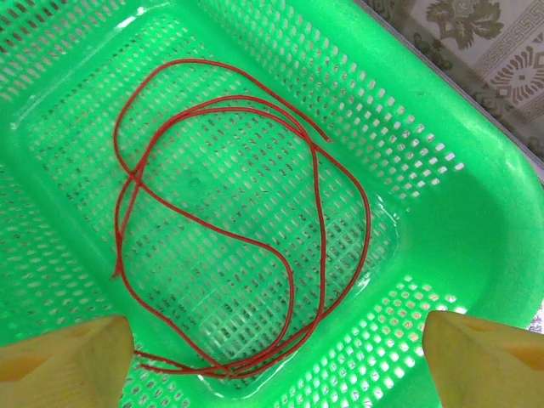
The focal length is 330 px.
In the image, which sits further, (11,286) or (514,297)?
(11,286)

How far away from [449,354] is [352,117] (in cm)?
16.7

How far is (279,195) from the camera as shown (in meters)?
0.256

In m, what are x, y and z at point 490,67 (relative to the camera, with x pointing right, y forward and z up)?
(0.179, 0.271, 0.112)

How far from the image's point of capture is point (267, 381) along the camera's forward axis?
0.236 m

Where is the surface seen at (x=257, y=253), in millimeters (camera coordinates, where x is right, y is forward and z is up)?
(-13, 251, -38)

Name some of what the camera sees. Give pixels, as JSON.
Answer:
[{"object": "red cable", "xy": [263, 246]}]

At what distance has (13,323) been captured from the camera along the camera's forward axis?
0.581 ft

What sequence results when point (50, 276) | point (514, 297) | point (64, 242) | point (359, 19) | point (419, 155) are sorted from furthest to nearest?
1. point (64, 242)
2. point (50, 276)
3. point (419, 155)
4. point (359, 19)
5. point (514, 297)

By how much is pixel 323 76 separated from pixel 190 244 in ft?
0.505

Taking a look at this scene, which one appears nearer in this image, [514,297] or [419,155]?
[514,297]

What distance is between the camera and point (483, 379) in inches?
2.73

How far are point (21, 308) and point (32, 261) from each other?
1.55 inches

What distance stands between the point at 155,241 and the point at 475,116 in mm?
226

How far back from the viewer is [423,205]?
21.2 cm

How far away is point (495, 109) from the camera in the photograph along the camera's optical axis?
0.295 m

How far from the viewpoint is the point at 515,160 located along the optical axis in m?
0.154

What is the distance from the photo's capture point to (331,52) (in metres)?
0.192
